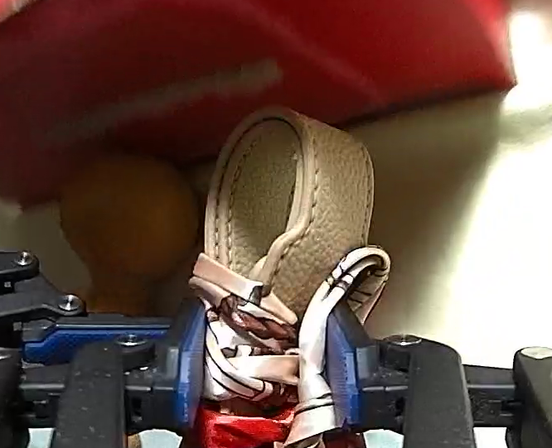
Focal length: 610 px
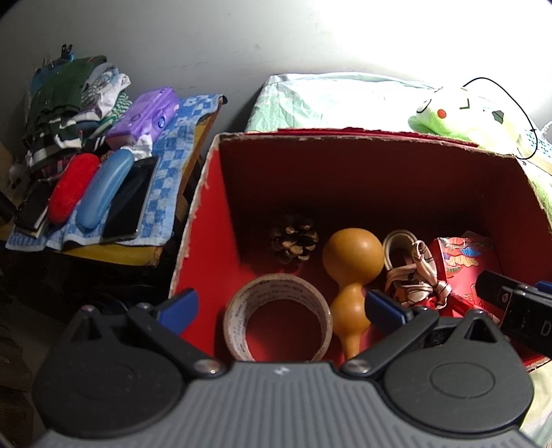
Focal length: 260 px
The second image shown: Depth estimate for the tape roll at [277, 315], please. Around 24.6 cm.
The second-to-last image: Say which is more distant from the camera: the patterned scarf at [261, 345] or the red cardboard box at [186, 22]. That would be the red cardboard box.
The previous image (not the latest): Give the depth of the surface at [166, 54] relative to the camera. Somewhere near 19.8 cm.
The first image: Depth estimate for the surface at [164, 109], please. I'd say 23.5 cm.
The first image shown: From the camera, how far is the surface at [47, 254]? About 34.2 cm from the camera.
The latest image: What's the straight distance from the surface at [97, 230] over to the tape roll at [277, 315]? It comes to 33.1 cm.
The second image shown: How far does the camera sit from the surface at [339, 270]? 22.6 cm or so.
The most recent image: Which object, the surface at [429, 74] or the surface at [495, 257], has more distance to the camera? The surface at [429, 74], by depth.
